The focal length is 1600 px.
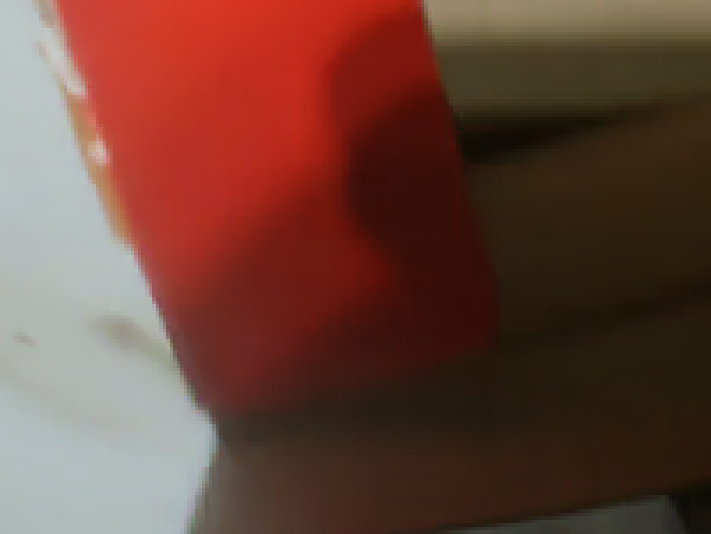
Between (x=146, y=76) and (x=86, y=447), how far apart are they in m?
0.20

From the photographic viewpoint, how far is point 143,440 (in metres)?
0.42

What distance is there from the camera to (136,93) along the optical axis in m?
0.24

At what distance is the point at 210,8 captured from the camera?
0.779 feet

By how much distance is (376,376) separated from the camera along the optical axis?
0.26 meters

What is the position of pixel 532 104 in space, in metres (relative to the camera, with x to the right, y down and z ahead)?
(0.043, -0.040, 0.386)

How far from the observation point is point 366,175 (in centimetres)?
24.6

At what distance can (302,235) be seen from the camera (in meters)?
0.25

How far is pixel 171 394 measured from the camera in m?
0.42

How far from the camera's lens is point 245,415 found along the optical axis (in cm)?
27.1

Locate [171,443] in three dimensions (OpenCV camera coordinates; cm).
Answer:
(-4.7, 4.5, 42.3)

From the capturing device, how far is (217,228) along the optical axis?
25.3 cm

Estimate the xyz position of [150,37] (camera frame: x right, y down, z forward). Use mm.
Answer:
(-31, -35, 240)
